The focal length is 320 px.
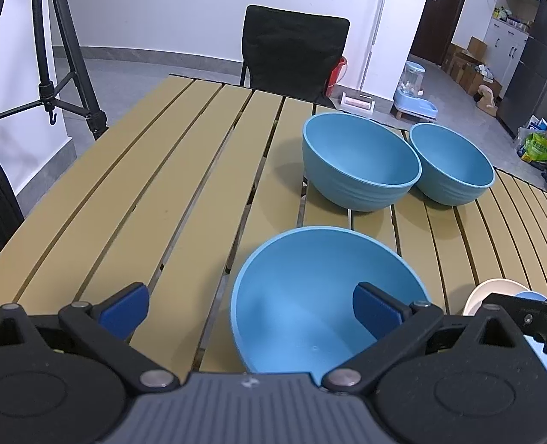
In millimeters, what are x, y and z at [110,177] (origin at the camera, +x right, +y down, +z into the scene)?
(-185, -50, 329)

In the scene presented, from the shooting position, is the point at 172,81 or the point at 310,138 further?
the point at 172,81

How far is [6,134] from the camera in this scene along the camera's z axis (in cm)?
63.0

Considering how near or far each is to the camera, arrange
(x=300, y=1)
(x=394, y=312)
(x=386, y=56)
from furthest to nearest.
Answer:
(x=386, y=56) → (x=300, y=1) → (x=394, y=312)

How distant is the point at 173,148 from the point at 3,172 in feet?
0.876

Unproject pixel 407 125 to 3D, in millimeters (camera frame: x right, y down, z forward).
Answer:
(784, -546, 1679)

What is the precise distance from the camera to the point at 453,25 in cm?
285.1

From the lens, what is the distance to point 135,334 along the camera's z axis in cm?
22.3

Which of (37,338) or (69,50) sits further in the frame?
(69,50)

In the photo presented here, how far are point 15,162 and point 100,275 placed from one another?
78.1 centimetres

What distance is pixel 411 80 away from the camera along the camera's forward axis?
1.592 m

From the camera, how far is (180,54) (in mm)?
1651

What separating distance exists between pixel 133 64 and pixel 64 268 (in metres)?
1.888

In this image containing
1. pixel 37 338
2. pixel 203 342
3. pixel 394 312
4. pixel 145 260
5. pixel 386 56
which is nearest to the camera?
pixel 37 338

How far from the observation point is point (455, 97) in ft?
8.101

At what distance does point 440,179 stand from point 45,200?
1.517ft

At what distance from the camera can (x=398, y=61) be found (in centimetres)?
149.7

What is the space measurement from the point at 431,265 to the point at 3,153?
3.292 ft

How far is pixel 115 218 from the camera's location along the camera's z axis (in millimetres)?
293

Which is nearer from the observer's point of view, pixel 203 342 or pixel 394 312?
pixel 394 312

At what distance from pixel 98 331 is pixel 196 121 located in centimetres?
40.9

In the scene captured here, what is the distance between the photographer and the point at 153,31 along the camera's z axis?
61.28 inches

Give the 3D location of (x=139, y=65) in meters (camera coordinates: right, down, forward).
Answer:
(-0.816, -0.960, 1.675)
